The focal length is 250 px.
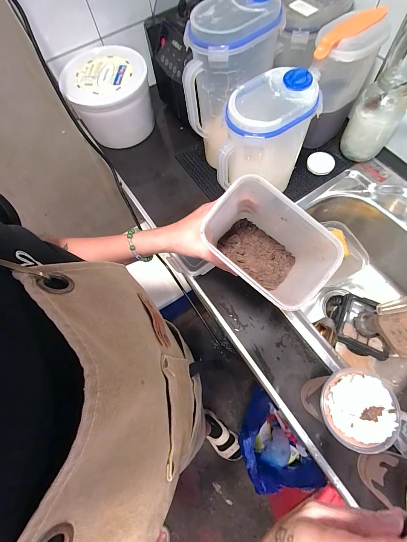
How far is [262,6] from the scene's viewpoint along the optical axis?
40.1 centimetres

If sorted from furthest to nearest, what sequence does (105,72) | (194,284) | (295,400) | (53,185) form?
(53,185)
(105,72)
(194,284)
(295,400)

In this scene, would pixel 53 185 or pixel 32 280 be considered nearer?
pixel 32 280

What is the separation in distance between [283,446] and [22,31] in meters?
1.237

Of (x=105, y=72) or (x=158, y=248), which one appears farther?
(x=105, y=72)

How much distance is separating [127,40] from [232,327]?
2.512ft

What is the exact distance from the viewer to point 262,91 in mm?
423

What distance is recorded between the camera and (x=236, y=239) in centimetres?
42.6

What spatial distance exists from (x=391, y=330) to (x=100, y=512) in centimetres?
63.3

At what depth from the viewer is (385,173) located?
0.627m

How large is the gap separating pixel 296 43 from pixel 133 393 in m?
0.681

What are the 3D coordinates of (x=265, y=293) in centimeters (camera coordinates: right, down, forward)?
(6.8, 2.6, 27.7)

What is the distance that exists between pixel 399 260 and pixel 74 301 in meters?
0.725

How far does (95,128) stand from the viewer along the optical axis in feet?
2.140

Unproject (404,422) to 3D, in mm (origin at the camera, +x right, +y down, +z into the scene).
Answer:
(353, 266, 432)

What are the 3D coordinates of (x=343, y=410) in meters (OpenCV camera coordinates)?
(0.168, 0.168, 0.297)

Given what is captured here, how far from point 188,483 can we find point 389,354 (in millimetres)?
1053

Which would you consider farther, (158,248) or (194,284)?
(194,284)

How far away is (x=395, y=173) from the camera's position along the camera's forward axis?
61.5 cm

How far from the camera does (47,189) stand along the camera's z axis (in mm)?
924

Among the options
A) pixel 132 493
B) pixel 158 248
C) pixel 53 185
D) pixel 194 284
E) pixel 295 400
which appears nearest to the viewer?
pixel 132 493

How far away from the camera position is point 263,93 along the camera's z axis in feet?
1.380

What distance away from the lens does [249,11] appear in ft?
1.318
